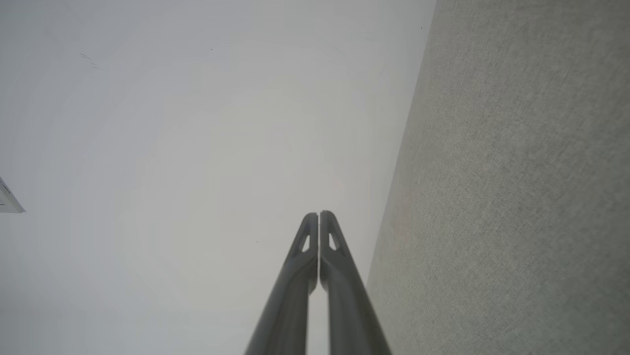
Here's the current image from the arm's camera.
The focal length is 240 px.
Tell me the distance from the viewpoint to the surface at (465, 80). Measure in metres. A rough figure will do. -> 0.22 m
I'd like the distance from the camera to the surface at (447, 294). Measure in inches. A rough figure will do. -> 9 in
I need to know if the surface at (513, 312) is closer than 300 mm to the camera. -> yes
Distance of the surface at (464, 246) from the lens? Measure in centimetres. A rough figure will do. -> 21 cm
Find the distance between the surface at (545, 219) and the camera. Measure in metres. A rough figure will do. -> 0.14 m
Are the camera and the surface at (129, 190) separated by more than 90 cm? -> no
